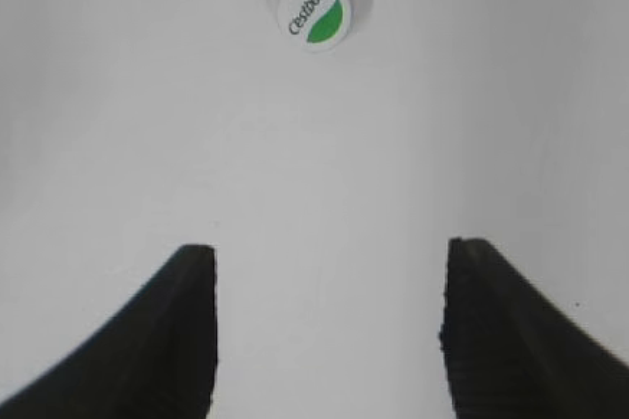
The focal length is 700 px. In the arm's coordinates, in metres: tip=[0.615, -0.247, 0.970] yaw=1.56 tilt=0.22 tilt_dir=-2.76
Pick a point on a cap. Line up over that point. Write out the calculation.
Cap: pixel (315, 13)
Going straight down, the gripper lands at: (360, 110)
Error right in the image ≈ -0.017 m
Error up in the image ≈ 0.041 m
Image right, in the arm's axes = (cos(yaw), sin(yaw)) = (cos(1.56), sin(1.56)) = (0.011, 1.000)
Image up, in the arm's axes = (-sin(yaw), cos(yaw)) = (-1.000, 0.011)
Move = error right × image right + error up × image up = -0.017 × (0.011, 1.000) + 0.041 × (-1.000, 0.011) = (-0.041, -0.017) m
Target = tip + move = (0.615, -0.247) + (-0.041, -0.017) = (0.574, -0.264) m
Length of the move = √((-0.041)² + (-0.017)²) = 0.044 m
Lined up before moving (within 0.02 m)? 0.044 ≥ 0.02, so no
